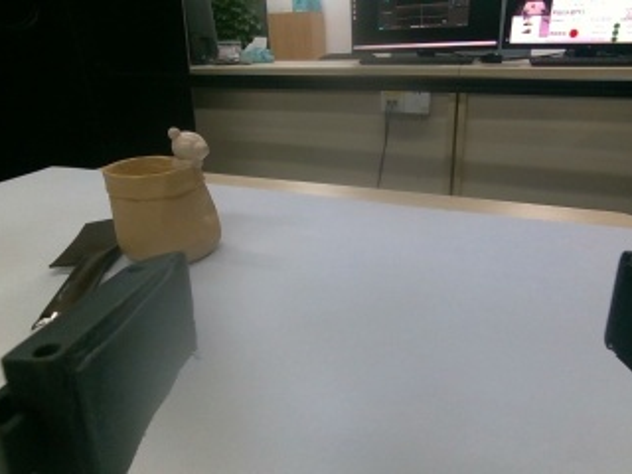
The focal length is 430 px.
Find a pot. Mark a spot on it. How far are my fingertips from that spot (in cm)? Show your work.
Where the fingertips would meet: at (394, 261), depth ≈ 11.2 cm
Pot: at (160, 208), depth ≈ 33.0 cm
Ahead = object depth − fingertip depth = 33.0 − 11.2 = 21.8 cm
Right of the fingertips ≈ -16.3 cm
Down from the fingertips ≈ -2.8 cm
Total distance = √(ahead² + right² + down²) = √(21.8² + (-16.3)² + (-2.8)²) = 27.4 cm
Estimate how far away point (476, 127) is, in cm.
149.5
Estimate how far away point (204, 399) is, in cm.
22.1
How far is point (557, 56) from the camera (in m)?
1.56
